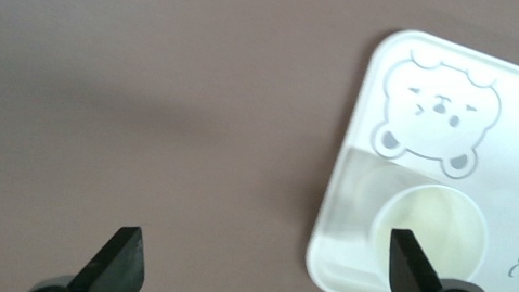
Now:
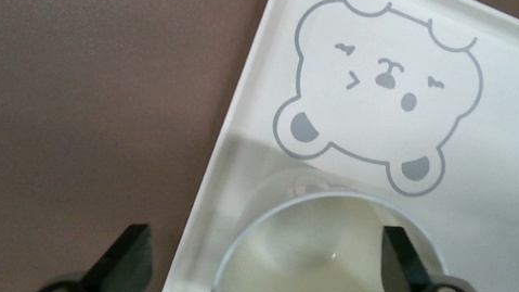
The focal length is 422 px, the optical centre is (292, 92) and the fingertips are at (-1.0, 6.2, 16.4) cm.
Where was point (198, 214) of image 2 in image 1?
[330, 196]
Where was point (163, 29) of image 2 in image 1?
[303, 84]
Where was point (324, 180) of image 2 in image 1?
[404, 171]
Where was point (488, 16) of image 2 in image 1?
[503, 66]
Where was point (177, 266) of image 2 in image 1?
[318, 226]
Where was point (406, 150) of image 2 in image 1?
[453, 150]
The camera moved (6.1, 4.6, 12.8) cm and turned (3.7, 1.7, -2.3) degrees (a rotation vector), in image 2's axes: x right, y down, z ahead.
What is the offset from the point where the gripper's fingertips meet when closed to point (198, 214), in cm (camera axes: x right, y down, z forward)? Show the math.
Same point in image 1: (330, 196)
Lens distortion: small
With the camera's turn undone = (330, 196) rotated by (-3.7, -1.7, 2.3) degrees = (313, 226)
Parallax in x = 313 − 198 = 115 px
Pixels from centre = 313 − 292 = 21 px
Depth = (focal length × move right − pixels from centre × move ahead) / parallax = (422 × 6.1 − 21 × 12.8) / 115 = (2574.2 − 268.8) / 115 = 2305.4 / 115 = 20.0 cm
Right of the camera = (x − centre x) × depth / focal length = (198 − 292) × 20.0 / 422 = -4.5 cm
Down from the camera = (y − centre y) × depth / focal length = (214 − 92) × 20.0 / 422 = 5.8 cm
From the fingertips = (right, down, depth) − fingertips = (-4.5, 5.8, 20.0) − (-1.0, 6.2, 16.4) = (-3.5, -0.4, 3.6) cm
Between the fingers? no
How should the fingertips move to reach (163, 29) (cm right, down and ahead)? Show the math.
Same point in image 1: (303, 84)
Lens distortion: small
With the camera's turn undone = (303, 84) rotated by (-3.7, -1.7, 2.3) degrees = (290, 111)
Parallax in x = 290 − 163 = 127 px
Pixels from centre = 290 − 292 = -2 px
Depth = (focal length × move right − pixels from centre × move ahead) / parallax = (422 × 6.1 − (-2) × 12.8) / 127 = (2574.2 − (-25.6)) / 127 = 2599.8 / 127 = 20.5 cm
Right of the camera = (x − centre x) × depth / focal length = (163 − 292) × 20.5 / 422 = -6.3 cm
Down from the camera = (y − centre y) × depth / focal length = (29 − 92) × 20.5 / 422 = -3.1 cm
From the fingertips = (right, down, depth) − fingertips = (-6.3, -3.1, 20.5) − (-1.0, 6.2, 16.4) = (-5.3, -9.3, 4.1) cm
Between the fingers? no
